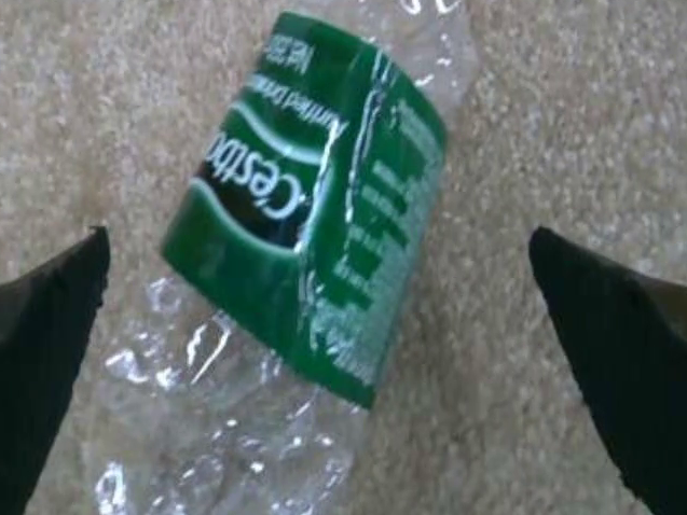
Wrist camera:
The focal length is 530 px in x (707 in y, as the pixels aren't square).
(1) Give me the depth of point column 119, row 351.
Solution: 15.0 cm
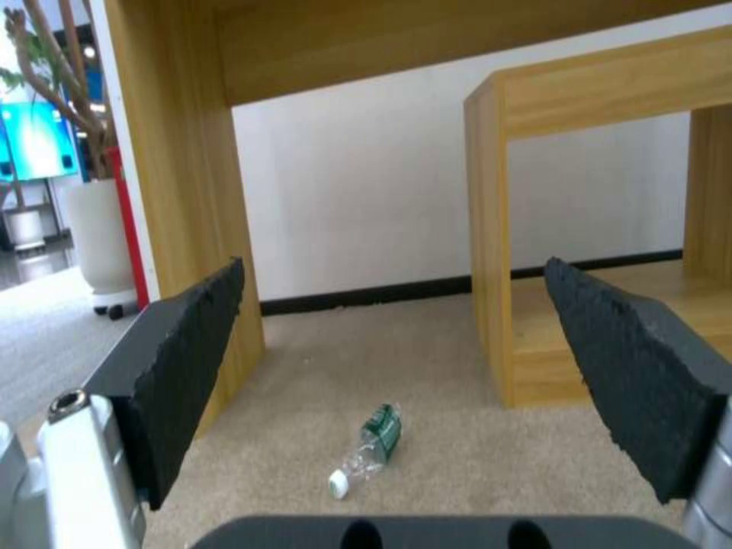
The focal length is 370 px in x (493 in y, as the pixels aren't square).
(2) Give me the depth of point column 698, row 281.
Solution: 82.2 cm
